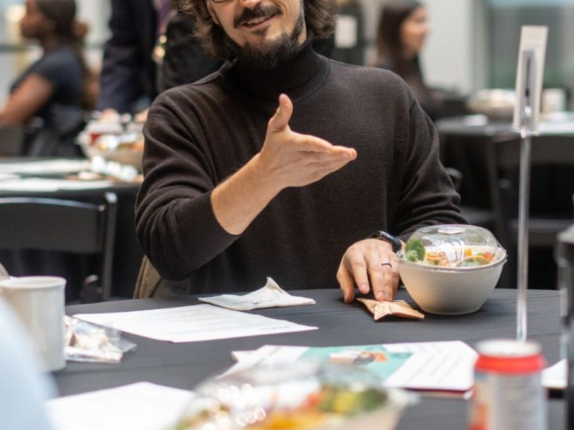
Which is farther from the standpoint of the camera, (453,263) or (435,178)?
(435,178)

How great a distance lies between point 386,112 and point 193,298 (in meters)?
0.56

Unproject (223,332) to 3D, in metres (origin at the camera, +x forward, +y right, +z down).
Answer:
(1.68, -0.08, 0.16)

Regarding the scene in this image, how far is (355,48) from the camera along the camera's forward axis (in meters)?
8.09

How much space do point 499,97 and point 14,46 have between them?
5384mm

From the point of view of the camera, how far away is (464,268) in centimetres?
171

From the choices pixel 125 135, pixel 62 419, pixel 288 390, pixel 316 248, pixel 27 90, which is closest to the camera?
pixel 288 390

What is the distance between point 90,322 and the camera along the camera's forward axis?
1.70 meters

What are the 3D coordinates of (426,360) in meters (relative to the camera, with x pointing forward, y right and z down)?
(1.48, 0.16, 0.17)

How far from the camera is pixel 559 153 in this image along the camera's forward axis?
457cm

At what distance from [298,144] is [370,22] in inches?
281

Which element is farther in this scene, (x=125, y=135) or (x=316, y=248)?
(x=125, y=135)

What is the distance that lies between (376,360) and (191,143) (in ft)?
2.73

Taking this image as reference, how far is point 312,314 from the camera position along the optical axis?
179cm

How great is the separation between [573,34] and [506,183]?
129 inches

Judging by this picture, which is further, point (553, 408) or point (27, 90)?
point (27, 90)

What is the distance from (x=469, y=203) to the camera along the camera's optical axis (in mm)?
5495

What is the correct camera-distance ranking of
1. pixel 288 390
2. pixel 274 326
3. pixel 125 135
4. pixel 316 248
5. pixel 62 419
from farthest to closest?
pixel 125 135
pixel 316 248
pixel 274 326
pixel 62 419
pixel 288 390

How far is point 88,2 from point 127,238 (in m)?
8.98

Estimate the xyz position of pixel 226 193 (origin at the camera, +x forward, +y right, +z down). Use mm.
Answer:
(1921, -92, -34)

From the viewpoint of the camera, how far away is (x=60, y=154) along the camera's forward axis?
5507 millimetres

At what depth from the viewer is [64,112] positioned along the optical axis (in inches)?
226

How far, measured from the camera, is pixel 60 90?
229 inches
